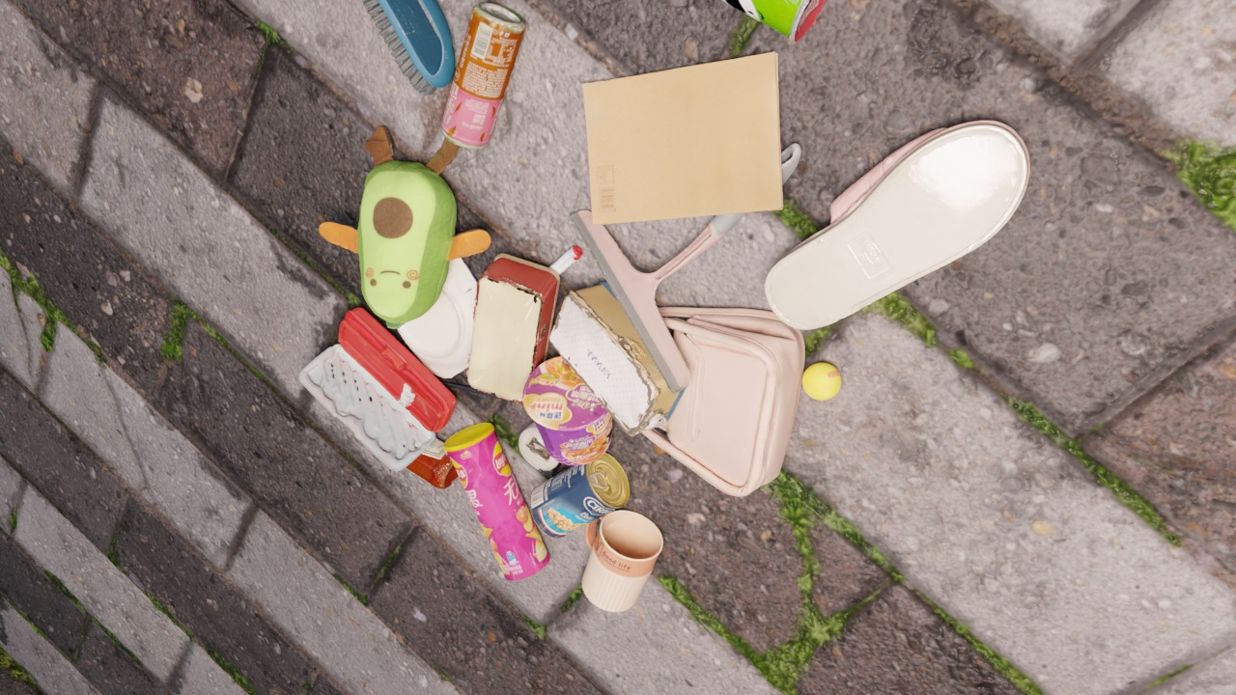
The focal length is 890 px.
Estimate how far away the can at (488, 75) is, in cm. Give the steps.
Edge pixels: (503, 6), (459, 146)
Actual span across the view ≈ 16.0 cm
Span in the image = √((503 − 459)² + (146 − 6)²) = 147 px
Distance from the camera = focal length × actual span ÷ span in the image = 890 × 16.0 ÷ 147 = 96.9 cm
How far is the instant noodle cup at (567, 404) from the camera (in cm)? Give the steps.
Edge pixels: (537, 366), (598, 458)
Actual span across the view ≈ 13.2 cm
Span in the image = √((598 − 537)² + (458 − 366)²) = 110 px
Distance from the camera = focal length × actual span ÷ span in the image = 890 × 13.2 ÷ 110 = 106.8 cm
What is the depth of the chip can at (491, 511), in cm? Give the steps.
Edge pixels: (465, 428), (530, 576)
Actual span across the view ≈ 22.0 cm
Span in the image = √((530 − 465)² + (576 − 428)²) = 162 px
Distance from the camera = focal length × actual span ÷ span in the image = 890 × 22.0 ÷ 162 = 120.9 cm
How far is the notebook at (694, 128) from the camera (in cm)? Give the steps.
Edge pixels: (586, 135), (780, 135)
Actual span across the view ≈ 19.7 cm
Span in the image = 780 − 586 = 194 px
Distance from the camera = focal length × actual span ÷ span in the image = 890 × 19.7 ÷ 194 = 90.4 cm
